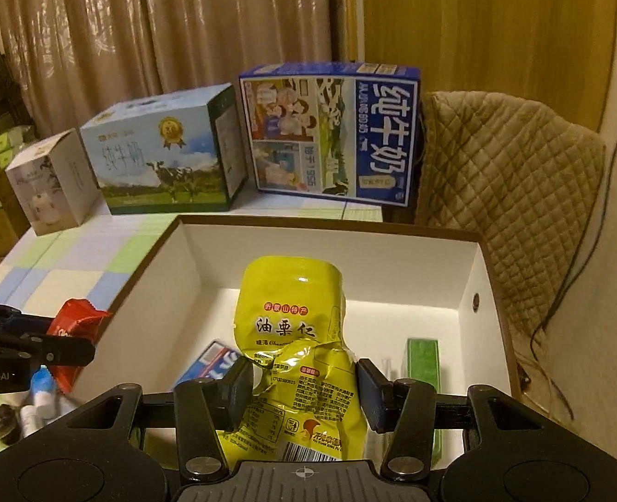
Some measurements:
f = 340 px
Measure how much further back the spot at pixel (281, 187) is relative to the spot at pixel (341, 92). Answer in cm. Answer in a sentence. Answer: In this image, the spot at pixel (281, 187) is behind the spot at pixel (341, 92) by roughly 14.5 centimetres.
Of the spot at pixel (129, 358) and the spot at pixel (233, 25), which has the smaller depth? Answer in a sentence. Answer: Depth-wise, of the spot at pixel (129, 358) and the spot at pixel (233, 25), the nearer is the spot at pixel (129, 358).
Find the distance between the spot at pixel (124, 363) and the spot at pixel (233, 25). Answer in cm. Answer in a sentence. Answer: As the crow flies, the spot at pixel (124, 363) to the spot at pixel (233, 25) is 140.8 centimetres.
dist the spot at pixel (135, 352) to the spot at pixel (281, 187)? Answer in cm. Answer in a sentence. Answer: The spot at pixel (281, 187) lies at a distance from the spot at pixel (135, 352) of about 39.5 centimetres.
